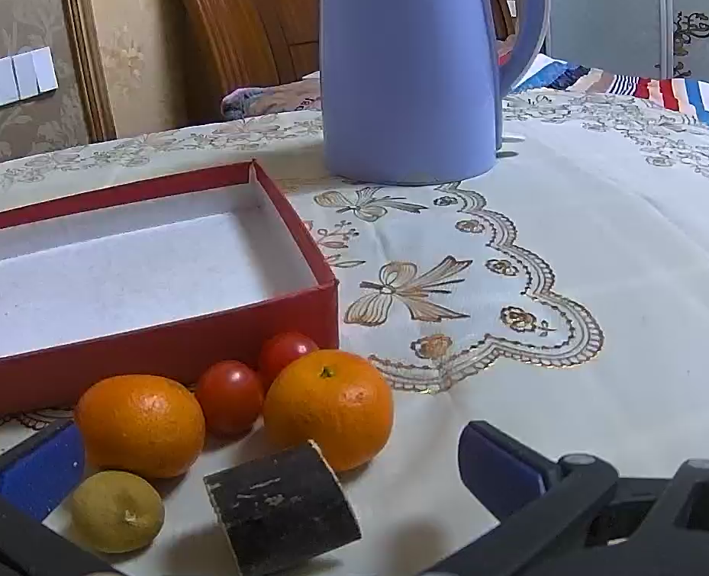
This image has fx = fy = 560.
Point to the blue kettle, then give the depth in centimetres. (413, 39), 39.7 centimetres
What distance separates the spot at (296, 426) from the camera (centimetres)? about 17.9 centimetres
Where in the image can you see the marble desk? not in view
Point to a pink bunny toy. not found
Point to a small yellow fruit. (117, 510)
